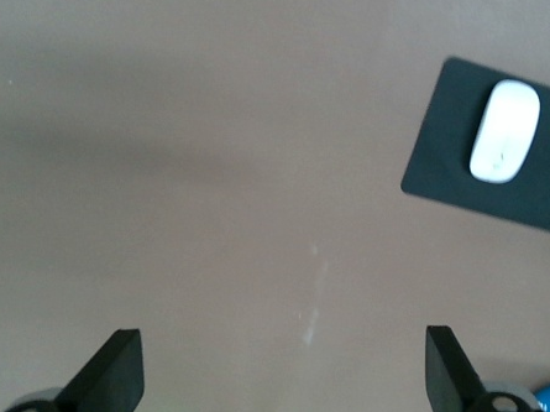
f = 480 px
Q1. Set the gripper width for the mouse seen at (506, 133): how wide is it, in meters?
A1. Just about 0.063 m.

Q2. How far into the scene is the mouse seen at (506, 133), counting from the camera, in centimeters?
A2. Approximately 51.8 cm.

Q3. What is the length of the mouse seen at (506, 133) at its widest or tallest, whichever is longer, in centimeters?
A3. Looks like 11.5 cm.

